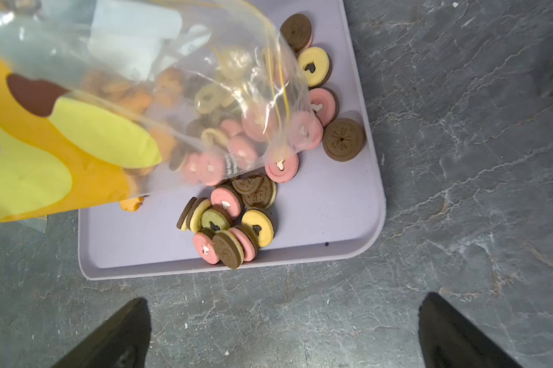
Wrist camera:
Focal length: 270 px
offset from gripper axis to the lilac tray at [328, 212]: Right 3.6cm, then down 3.6cm.
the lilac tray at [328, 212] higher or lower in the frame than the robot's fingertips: Higher.
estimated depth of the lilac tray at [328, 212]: 21.0cm.
